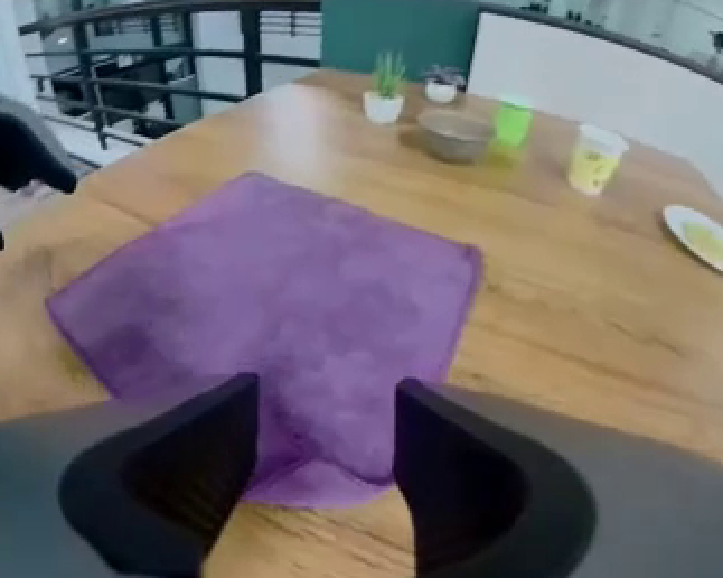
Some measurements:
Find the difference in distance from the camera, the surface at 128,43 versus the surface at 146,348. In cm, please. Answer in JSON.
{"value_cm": 347}
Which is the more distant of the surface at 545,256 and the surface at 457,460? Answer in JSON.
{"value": "surface at 545,256"}
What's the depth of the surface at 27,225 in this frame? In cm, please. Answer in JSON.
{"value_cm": 28}
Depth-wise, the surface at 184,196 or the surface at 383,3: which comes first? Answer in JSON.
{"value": "surface at 184,196"}
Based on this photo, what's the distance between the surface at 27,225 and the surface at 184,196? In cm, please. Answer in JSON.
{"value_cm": 20}
